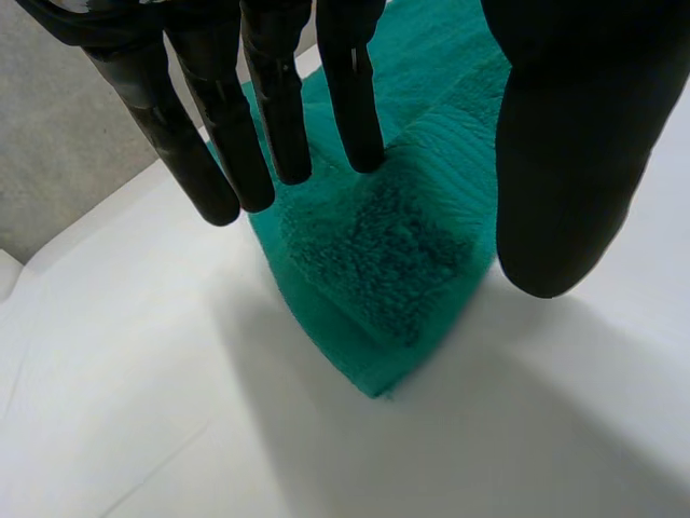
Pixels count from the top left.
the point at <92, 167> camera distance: 22.1 inches.
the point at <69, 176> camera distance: 21.7 inches.
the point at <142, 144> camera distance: 23.0 inches.
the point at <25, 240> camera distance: 21.7 inches.
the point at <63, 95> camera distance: 20.3 inches.
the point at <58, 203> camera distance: 21.9 inches.
